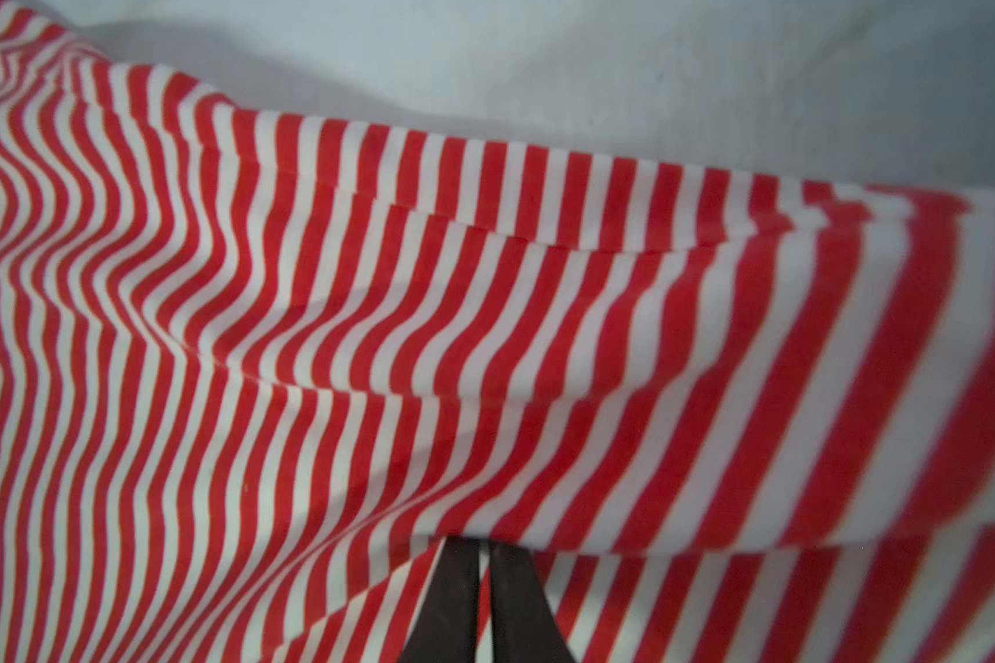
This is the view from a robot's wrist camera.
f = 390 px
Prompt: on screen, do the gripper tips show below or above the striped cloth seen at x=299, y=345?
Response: below

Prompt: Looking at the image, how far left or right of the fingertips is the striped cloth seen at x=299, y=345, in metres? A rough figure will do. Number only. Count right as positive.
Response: -0.05

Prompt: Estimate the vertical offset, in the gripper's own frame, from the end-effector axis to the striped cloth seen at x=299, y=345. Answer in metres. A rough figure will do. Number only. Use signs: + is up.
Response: 0.03

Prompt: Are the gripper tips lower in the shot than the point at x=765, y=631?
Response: no

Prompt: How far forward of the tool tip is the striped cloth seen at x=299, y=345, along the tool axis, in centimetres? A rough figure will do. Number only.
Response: 3

